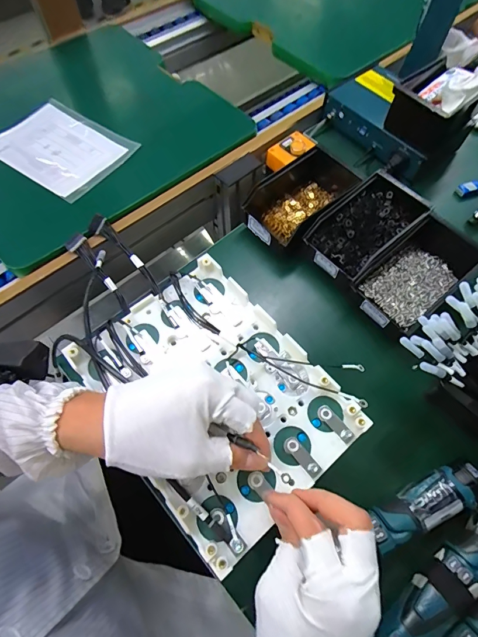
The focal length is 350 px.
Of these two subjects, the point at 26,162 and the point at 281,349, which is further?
the point at 26,162

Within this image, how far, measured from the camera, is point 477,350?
1.323ft

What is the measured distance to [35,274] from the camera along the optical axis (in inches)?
19.94

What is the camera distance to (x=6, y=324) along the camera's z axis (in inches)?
20.73

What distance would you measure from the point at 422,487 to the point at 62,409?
0.392 meters

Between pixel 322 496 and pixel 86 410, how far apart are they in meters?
0.185

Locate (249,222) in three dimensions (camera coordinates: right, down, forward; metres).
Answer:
(0.017, -0.153, 0.565)

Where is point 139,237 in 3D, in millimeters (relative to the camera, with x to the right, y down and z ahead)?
(-168, -137, 600)

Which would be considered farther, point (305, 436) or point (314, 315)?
point (314, 315)

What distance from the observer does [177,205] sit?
60.7cm

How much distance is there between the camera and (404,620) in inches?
13.75

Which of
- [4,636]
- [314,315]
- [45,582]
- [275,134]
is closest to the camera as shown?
[4,636]

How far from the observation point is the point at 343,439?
0.314 m

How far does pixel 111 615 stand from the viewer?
341mm

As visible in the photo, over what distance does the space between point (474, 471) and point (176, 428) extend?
1.204 feet

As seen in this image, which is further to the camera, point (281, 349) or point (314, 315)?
point (314, 315)

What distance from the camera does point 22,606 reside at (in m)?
0.277

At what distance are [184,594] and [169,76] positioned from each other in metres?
0.890

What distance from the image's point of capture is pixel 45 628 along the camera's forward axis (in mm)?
277

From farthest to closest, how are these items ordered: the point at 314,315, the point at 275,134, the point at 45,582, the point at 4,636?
1. the point at 275,134
2. the point at 314,315
3. the point at 45,582
4. the point at 4,636

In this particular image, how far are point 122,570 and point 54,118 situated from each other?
718mm

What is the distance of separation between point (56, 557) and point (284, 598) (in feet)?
0.786

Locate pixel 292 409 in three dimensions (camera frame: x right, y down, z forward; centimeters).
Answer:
(4.9, 8.4, 32.7)
